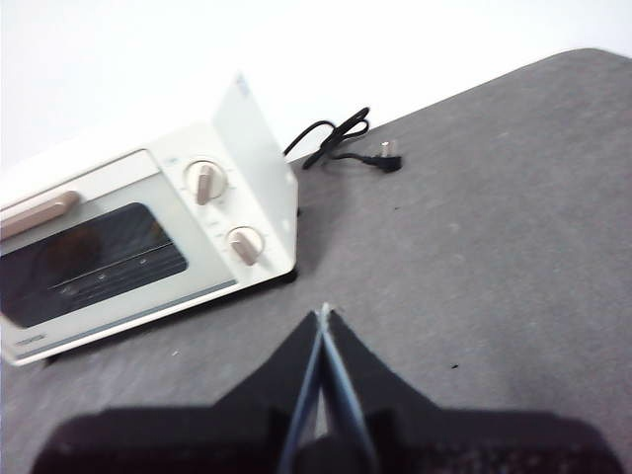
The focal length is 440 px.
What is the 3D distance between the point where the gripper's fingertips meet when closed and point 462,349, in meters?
0.240

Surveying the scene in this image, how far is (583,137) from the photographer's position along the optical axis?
1.658 feet

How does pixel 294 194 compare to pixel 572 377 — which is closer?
pixel 572 377

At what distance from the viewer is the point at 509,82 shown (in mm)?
708

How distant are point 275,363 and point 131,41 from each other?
2.368 feet

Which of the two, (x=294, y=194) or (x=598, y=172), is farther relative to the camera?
(x=294, y=194)

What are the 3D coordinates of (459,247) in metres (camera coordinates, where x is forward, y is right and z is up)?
(0.436, 0.133, -0.012)

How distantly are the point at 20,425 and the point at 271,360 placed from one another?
0.518 meters

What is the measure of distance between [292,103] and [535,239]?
473 millimetres

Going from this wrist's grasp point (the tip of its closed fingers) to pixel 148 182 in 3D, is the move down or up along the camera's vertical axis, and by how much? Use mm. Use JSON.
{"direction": "up", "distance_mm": 74}

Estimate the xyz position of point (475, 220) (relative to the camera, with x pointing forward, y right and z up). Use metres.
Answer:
(0.459, 0.156, 0.015)

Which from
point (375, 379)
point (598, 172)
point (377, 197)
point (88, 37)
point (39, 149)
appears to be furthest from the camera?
point (39, 149)

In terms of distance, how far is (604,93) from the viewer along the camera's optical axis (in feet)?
1.856

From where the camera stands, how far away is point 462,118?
2.174ft

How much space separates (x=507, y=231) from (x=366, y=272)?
14.1cm

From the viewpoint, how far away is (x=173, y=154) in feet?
1.276

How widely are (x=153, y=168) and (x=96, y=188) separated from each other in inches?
2.28

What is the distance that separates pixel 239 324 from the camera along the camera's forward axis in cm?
46.9

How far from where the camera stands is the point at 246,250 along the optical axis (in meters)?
0.431

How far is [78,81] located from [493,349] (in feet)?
2.346

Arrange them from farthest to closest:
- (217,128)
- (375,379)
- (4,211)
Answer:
(4,211), (217,128), (375,379)

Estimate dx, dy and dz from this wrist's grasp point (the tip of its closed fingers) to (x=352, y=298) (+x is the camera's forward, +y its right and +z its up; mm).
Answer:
(301, 28, -36)

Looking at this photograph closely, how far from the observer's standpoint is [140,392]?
0.442 m

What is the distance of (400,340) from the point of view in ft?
1.214

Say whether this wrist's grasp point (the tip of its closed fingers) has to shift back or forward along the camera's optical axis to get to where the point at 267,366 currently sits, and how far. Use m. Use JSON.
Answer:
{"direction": "back", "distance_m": 0.040}

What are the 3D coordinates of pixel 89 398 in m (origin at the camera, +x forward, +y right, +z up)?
(0.464, -0.243, -0.169)

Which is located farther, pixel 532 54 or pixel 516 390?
pixel 532 54
